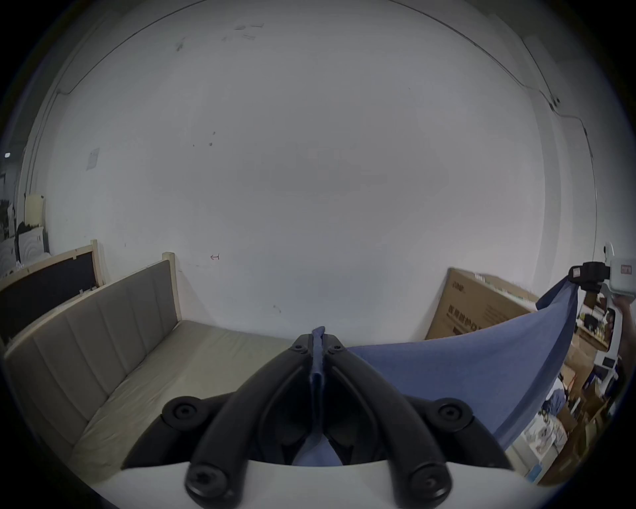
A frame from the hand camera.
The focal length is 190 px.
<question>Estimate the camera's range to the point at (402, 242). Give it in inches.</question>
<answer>34.2 in</answer>
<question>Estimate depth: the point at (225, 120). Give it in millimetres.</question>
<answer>688 mm</answer>
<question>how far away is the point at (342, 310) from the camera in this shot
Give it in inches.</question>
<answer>36.6 in</answer>
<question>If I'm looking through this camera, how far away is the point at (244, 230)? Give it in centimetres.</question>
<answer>81.8 cm</answer>
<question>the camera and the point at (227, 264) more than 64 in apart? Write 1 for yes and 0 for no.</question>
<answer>0</answer>
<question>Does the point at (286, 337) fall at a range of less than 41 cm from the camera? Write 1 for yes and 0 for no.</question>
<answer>0</answer>
